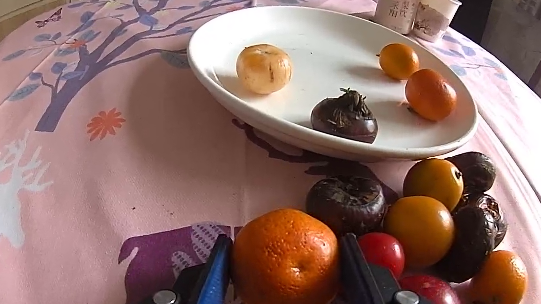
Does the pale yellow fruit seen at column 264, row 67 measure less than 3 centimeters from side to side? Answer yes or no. no
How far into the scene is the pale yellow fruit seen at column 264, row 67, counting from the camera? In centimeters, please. 20
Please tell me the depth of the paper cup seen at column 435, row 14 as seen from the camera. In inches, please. 15
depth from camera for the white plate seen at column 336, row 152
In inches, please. 6
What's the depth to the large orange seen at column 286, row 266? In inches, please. 4
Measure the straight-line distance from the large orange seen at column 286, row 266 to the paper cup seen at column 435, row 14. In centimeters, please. 46
